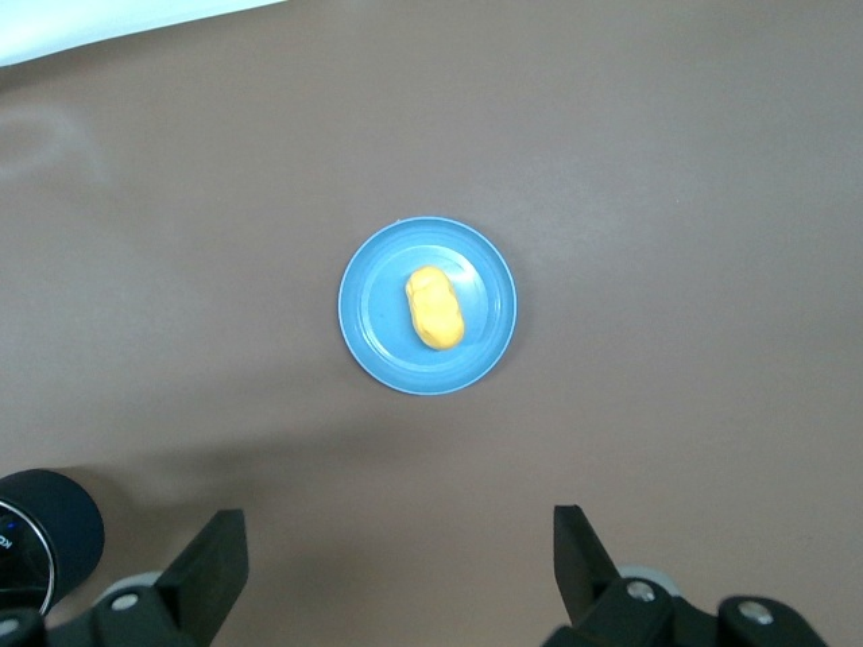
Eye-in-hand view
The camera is 59 cm above the table.
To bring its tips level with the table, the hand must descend 43 cm.
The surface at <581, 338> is 0 cm above the table.
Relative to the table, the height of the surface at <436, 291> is 5 cm.
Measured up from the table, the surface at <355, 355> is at 2 cm.
